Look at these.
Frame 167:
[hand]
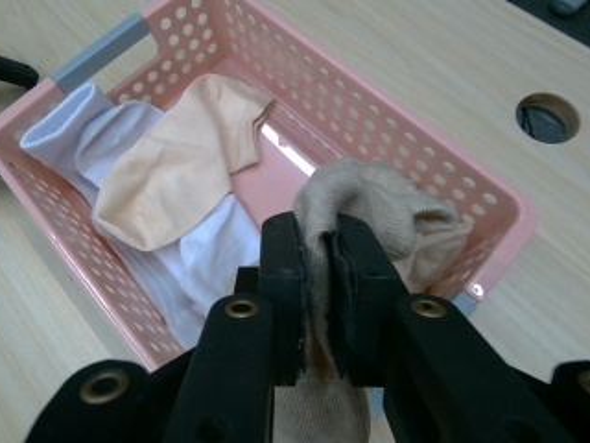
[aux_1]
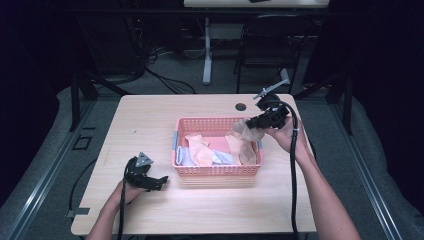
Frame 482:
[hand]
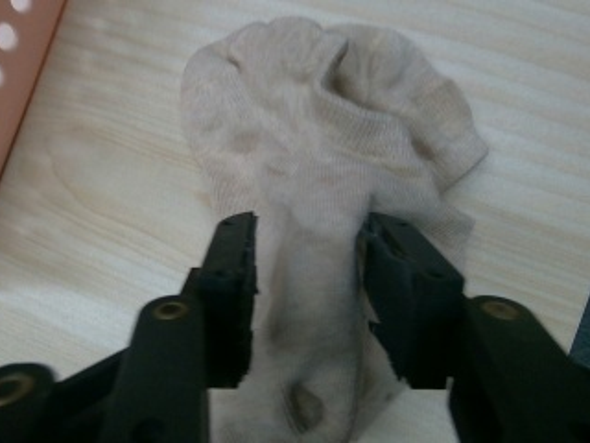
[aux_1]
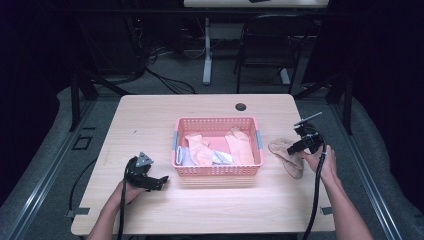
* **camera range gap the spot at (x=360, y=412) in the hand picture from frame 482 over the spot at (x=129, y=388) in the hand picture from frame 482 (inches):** 3
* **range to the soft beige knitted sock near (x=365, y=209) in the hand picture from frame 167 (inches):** 5
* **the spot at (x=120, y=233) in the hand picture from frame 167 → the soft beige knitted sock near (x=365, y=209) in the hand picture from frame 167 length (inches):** 8
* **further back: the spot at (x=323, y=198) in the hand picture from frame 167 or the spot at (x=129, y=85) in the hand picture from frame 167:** spot at (x=129, y=85) in the hand picture from frame 167
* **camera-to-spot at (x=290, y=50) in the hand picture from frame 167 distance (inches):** 11
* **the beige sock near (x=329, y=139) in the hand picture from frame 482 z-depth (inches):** 5
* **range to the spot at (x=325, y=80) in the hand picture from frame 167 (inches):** 11
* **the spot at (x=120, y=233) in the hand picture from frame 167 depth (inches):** 11
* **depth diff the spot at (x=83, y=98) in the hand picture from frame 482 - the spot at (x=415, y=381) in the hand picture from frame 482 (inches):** 3
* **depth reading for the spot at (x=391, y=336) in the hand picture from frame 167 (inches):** 3
